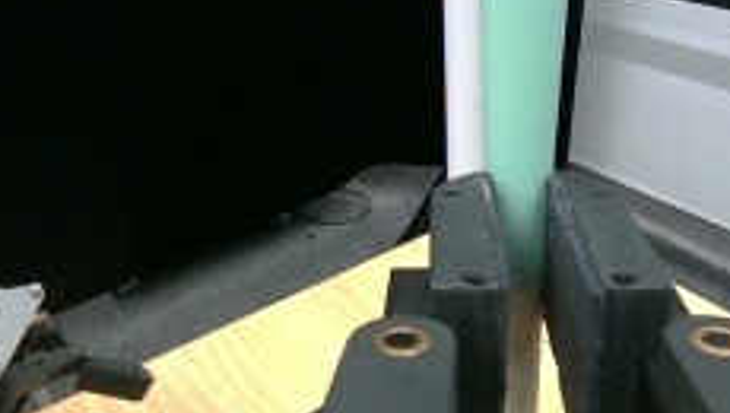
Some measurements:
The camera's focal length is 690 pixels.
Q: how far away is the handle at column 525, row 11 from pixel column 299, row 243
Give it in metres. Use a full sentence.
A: Between pixel column 299, row 243 and the handle at column 525, row 11, the distance is 1.71 meters.
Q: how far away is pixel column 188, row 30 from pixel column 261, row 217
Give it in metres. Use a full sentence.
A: Between pixel column 261, row 217 and pixel column 188, row 30, the distance is 0.50 meters.
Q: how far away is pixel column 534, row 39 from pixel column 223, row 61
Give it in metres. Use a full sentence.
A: Between pixel column 223, row 61 and pixel column 534, row 39, the distance is 1.47 meters.
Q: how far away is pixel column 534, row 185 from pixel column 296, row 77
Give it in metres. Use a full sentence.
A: Between pixel column 296, row 77 and pixel column 534, row 185, the distance is 1.55 meters.
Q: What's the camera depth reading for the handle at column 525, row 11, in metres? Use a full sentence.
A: From the viewpoint of this photo, the handle at column 525, row 11 is 0.09 meters away.
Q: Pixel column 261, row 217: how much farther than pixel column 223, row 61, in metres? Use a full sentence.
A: The distance from the camera to pixel column 261, row 217 exceeds that to pixel column 223, row 61 by 0.23 meters.
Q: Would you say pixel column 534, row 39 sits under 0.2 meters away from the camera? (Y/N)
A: Y
